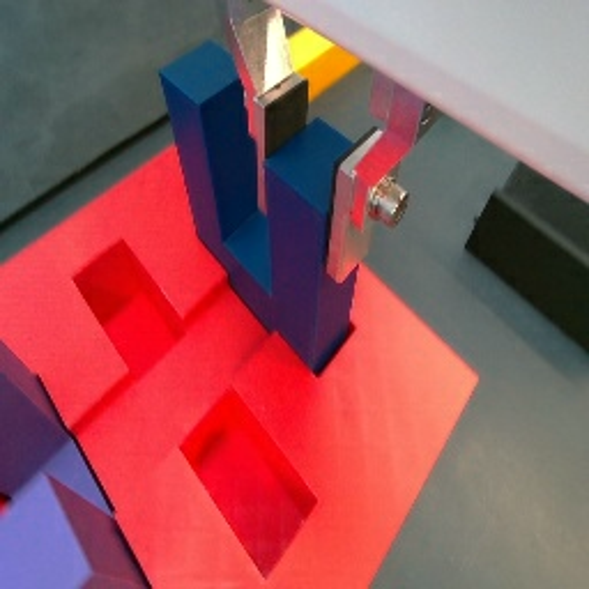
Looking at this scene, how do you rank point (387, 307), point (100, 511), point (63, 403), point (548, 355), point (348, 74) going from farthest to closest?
point (348, 74) → point (548, 355) → point (387, 307) → point (63, 403) → point (100, 511)

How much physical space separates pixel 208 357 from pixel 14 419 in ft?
0.29

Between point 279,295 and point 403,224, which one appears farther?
point 403,224

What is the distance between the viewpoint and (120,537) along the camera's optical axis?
0.15 m

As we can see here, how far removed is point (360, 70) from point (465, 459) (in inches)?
13.21

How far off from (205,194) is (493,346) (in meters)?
0.22

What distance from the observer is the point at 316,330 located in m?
0.17

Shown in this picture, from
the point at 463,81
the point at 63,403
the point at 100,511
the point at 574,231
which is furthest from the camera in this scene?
the point at 574,231

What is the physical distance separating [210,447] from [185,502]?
0.05m

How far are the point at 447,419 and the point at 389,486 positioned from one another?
4.2cm

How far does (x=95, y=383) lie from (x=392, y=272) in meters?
0.22

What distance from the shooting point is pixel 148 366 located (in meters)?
0.23

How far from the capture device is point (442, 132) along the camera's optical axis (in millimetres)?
375

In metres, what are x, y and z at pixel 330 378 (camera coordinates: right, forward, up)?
(0.023, 0.191, -0.032)

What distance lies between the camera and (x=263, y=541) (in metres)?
0.20

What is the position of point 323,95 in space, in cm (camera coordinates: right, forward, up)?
(3.9, 39.1, 16.5)

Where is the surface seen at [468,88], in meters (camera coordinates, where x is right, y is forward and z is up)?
(0.033, 0.065, 0.028)

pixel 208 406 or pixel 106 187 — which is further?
pixel 106 187

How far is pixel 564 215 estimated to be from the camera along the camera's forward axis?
0.992 feet

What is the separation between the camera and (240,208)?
20.5cm

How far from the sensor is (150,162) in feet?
0.83

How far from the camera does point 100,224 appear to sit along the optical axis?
22.7 cm

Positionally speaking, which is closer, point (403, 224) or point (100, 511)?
point (100, 511)
